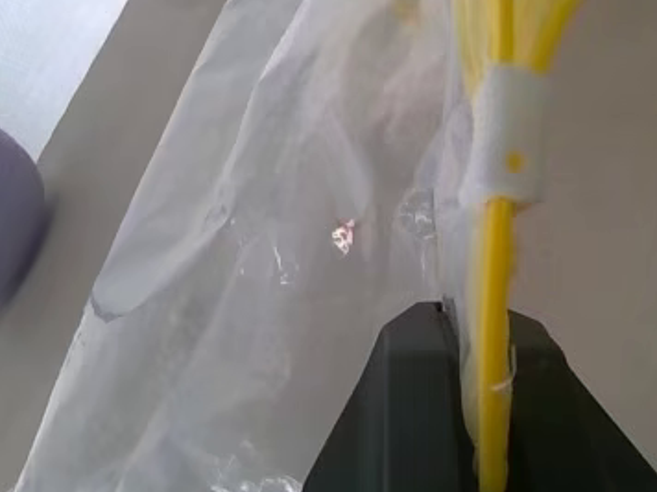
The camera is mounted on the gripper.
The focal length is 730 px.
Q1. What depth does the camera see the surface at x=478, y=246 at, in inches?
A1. 2.8 inches

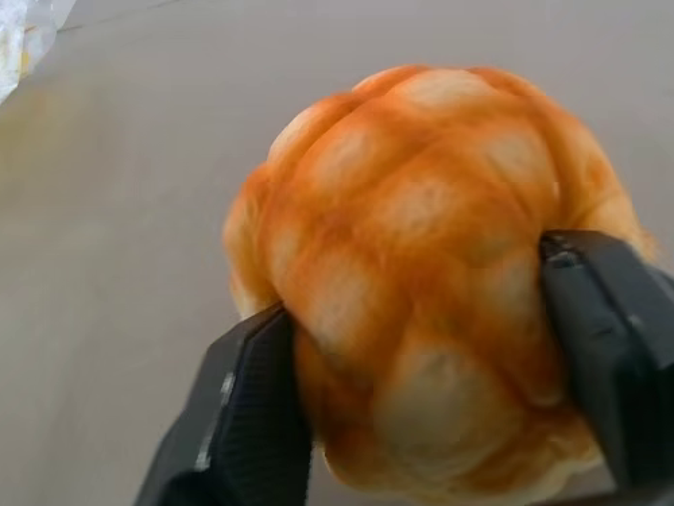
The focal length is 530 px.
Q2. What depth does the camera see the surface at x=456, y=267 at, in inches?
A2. 2.8 inches

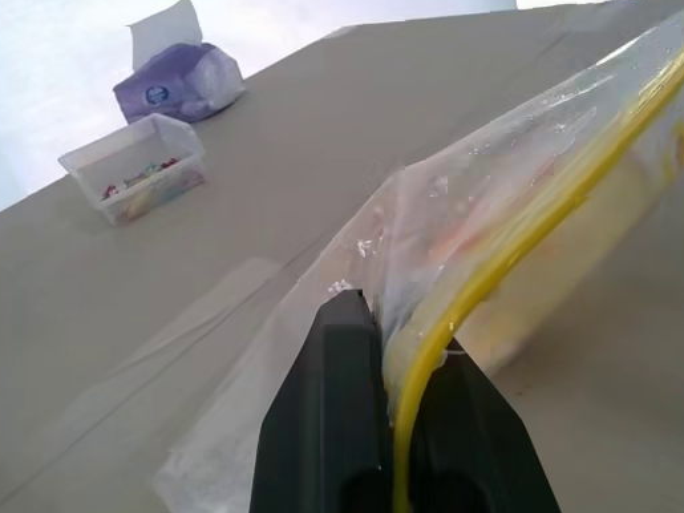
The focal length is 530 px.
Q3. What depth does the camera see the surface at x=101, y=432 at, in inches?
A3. 8.9 inches

